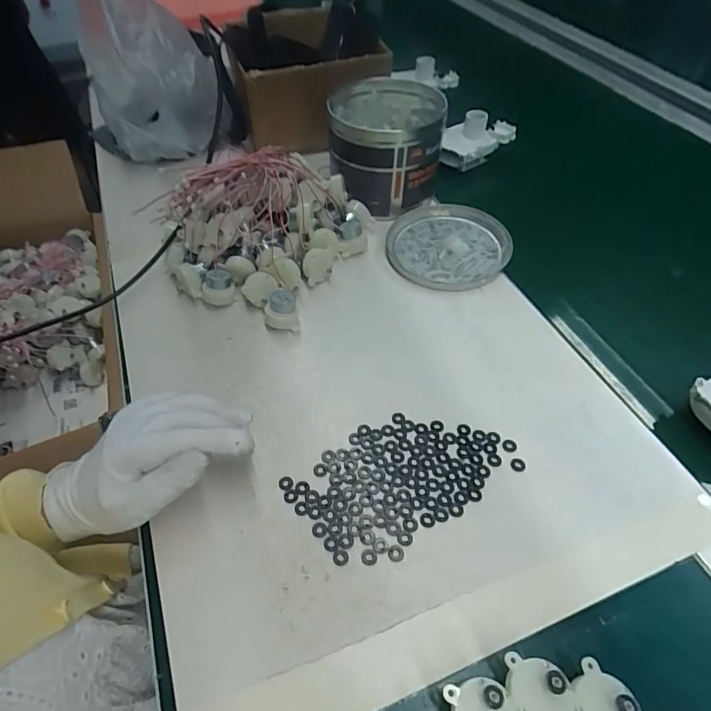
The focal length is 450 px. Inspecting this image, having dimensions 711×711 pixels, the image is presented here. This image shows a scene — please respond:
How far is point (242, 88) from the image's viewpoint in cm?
55.5

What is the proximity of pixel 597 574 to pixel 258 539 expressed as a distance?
226mm

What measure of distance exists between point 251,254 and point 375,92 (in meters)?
0.249

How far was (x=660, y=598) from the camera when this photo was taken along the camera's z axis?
28.8 cm

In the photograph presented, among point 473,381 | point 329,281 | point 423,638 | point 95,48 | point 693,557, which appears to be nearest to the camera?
point 423,638

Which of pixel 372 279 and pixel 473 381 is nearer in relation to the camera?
pixel 473 381

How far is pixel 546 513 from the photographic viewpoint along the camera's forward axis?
319mm

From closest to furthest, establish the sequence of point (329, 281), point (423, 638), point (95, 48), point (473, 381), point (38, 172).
point (423, 638) < point (473, 381) < point (329, 281) < point (95, 48) < point (38, 172)

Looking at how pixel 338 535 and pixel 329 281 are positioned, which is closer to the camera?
pixel 338 535

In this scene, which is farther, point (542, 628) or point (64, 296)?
point (64, 296)

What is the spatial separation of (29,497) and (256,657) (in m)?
0.195

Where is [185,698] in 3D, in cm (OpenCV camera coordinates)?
(-9.9, 19.9, 24.4)

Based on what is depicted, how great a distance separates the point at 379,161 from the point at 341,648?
436 millimetres

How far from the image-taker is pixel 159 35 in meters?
0.531

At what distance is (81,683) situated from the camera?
0.228 m

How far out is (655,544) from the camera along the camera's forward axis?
30.7 cm

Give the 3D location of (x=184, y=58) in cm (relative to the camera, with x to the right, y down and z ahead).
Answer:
(-20.2, -34.7, 53.6)

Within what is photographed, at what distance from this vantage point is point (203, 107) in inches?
21.02

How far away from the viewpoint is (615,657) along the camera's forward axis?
265 mm

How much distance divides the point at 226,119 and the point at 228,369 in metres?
0.383

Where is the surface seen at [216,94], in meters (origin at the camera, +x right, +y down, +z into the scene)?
(-0.164, -0.305, 0.536)

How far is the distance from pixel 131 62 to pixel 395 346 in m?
0.426

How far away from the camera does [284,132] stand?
593 millimetres
